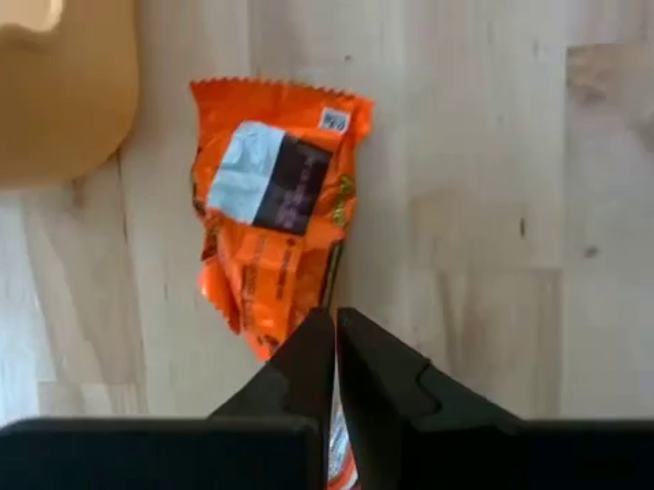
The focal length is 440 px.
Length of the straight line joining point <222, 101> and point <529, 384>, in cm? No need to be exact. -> 12 cm
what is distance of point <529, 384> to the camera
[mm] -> 138 mm
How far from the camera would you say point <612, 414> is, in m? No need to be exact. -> 0.14 m
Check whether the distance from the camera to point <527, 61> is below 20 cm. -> yep
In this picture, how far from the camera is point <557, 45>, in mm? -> 127 mm
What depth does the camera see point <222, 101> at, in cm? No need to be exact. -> 12 cm
